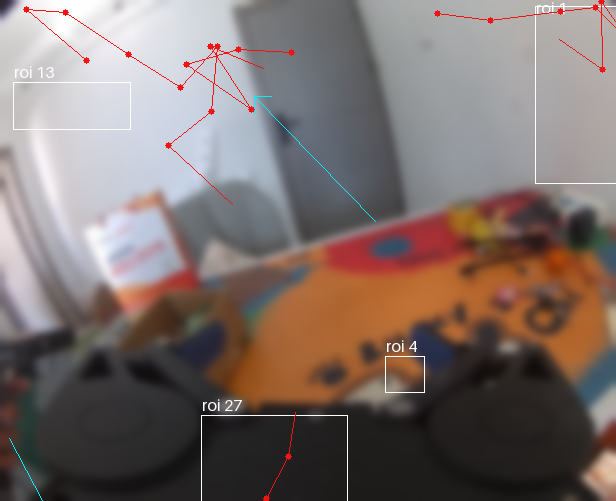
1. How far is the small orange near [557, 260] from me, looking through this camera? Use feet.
1.2 ft
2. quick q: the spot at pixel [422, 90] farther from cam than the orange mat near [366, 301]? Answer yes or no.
yes
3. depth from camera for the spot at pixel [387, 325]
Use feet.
1.3 ft
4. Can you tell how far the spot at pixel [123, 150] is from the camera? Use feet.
5.7 ft
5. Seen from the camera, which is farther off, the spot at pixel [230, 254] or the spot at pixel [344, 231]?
the spot at pixel [344, 231]
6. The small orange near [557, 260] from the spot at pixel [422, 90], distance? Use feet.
4.1 ft
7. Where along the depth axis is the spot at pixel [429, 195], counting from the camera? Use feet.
5.5 ft
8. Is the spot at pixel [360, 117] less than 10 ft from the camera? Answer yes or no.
yes
